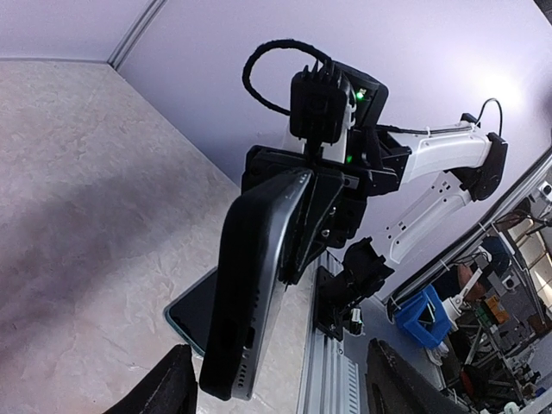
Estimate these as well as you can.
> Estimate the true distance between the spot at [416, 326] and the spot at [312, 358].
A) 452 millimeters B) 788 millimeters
A
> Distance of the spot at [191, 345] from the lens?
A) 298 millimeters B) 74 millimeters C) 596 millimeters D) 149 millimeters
A
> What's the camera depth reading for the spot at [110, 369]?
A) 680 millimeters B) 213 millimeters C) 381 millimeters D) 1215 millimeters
B
